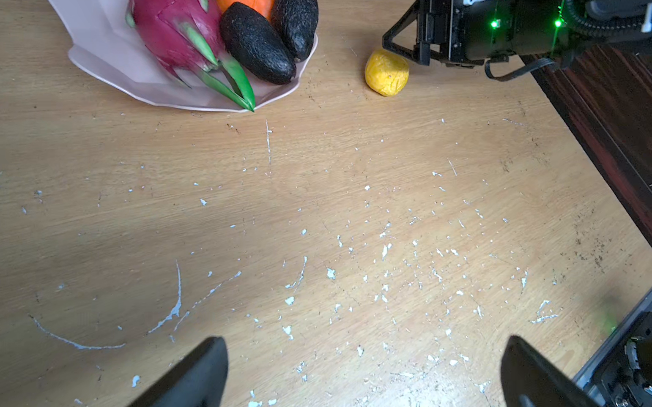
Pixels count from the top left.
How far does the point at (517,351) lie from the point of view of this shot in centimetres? The camera is 8.2 centimeters from the point at (517,351).
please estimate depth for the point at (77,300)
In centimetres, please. About 25.2 centimeters from the camera.
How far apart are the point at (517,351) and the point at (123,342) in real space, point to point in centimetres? It's about 28.1 centimeters.
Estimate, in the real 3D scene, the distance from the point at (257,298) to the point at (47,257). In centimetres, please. ~16.8 centimeters
